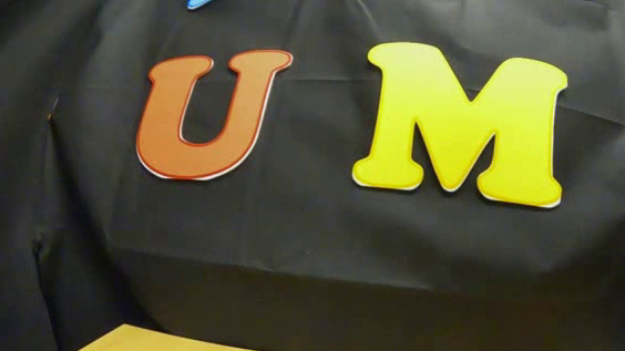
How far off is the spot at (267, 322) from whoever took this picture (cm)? 55.3
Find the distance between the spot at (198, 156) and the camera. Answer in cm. 59.5
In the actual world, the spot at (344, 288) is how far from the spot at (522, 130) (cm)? 40.6
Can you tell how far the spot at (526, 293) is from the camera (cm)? 46.9
